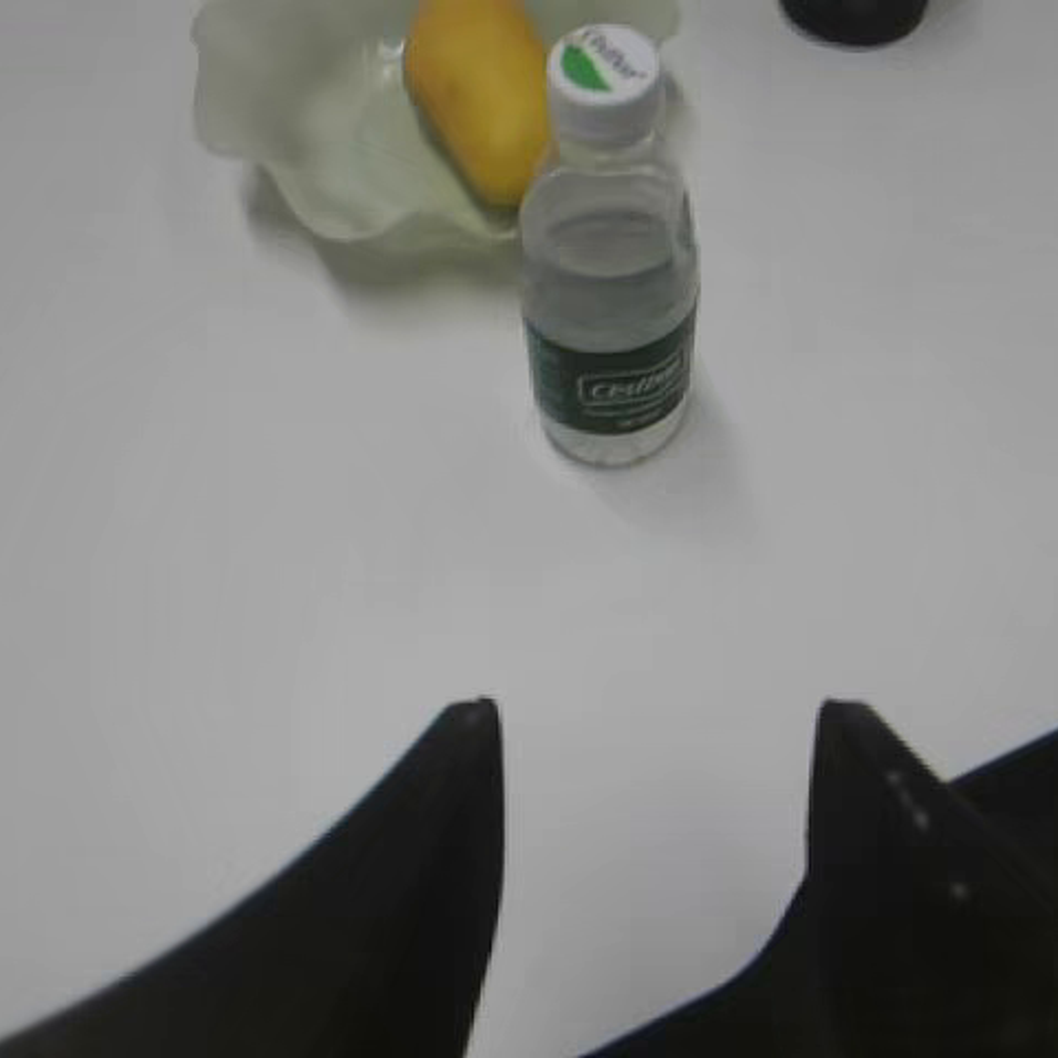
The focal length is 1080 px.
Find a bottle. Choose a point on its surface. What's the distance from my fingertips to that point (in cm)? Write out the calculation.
Where the fingertips would meet: at (655, 810), depth ≈ 12.0 cm
Bottle: at (611, 276), depth ≈ 33.6 cm
Forward = object depth - fingertip depth = 33.6 - 12.0 = 21.6 cm
Right of the fingertips ≈ -0.9 cm
Down from the fingertips ≈ -10.1 cm
Total distance = √(forward² + right² + down²) = √(21.6² + (-0.9)² + (-10.1)²) = 23.9 cm
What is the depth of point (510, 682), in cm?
38.3
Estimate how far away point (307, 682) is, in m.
0.382
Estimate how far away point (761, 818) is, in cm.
36.1
